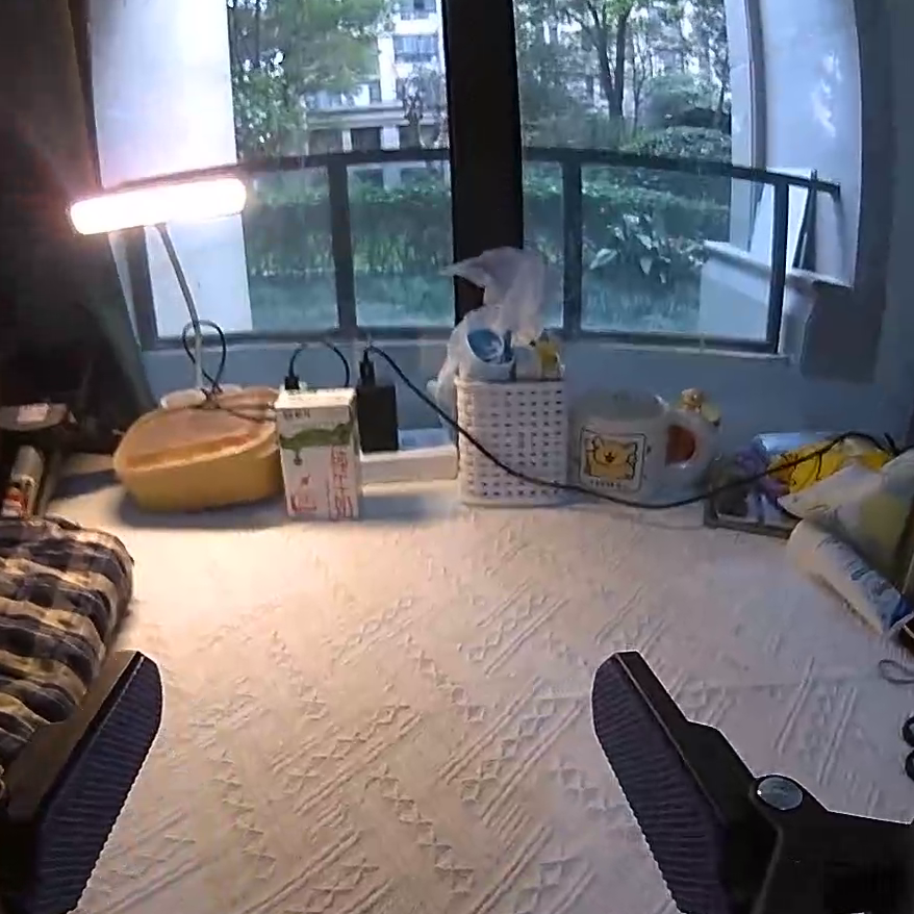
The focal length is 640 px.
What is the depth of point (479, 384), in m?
0.525
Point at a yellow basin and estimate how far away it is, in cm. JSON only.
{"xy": [200, 452], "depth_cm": 56.4}
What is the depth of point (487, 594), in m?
0.452
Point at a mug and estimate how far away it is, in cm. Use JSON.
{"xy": [635, 442], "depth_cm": 52.6}
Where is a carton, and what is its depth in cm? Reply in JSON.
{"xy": [321, 452], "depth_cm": 54.8}
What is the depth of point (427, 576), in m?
0.479
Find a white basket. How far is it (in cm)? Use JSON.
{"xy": [510, 442], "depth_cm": 54.3}
